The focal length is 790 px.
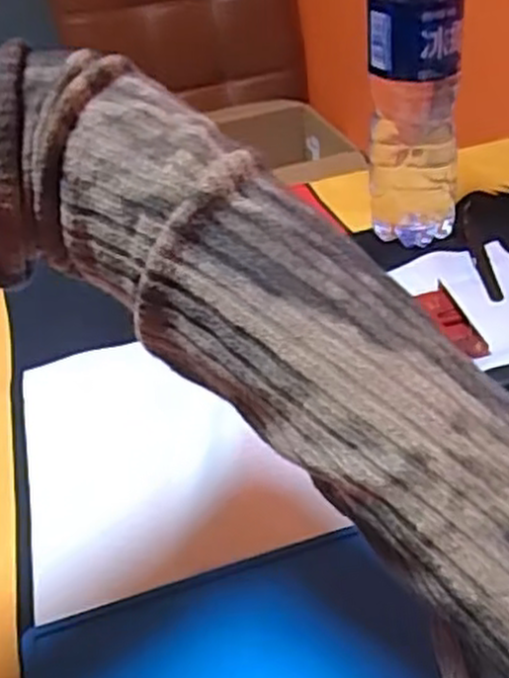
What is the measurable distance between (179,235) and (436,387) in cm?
8.1

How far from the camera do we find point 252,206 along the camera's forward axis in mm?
223

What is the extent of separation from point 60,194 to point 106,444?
30.1cm

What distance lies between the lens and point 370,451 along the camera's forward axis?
0.182m

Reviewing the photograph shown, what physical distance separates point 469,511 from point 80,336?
385mm

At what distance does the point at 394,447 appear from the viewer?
0.586 ft

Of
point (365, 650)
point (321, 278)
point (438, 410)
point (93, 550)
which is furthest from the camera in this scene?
point (93, 550)

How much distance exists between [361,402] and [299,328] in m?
0.026

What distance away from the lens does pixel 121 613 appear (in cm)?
34.6

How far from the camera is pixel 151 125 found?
24.4 cm

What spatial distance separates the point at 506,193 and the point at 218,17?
3.220 ft

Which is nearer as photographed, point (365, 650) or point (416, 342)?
point (416, 342)

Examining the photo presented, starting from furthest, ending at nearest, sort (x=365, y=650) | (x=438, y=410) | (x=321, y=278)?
(x=365, y=650) > (x=321, y=278) > (x=438, y=410)

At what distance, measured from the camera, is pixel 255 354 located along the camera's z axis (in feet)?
0.674

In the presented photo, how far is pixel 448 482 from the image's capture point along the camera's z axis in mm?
170

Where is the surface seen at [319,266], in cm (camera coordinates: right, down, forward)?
(1.8, -1.8, 21.0)

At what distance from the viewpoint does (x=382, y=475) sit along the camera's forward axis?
178mm

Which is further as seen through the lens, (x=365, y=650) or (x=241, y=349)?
(x=365, y=650)

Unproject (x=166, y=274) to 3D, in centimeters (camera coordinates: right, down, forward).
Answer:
(-2.3, -1.6, 22.2)

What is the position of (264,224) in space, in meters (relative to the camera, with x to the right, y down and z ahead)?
(0.004, -0.030, 0.218)

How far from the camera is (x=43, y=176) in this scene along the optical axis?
246mm

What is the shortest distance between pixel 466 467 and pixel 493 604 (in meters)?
0.031
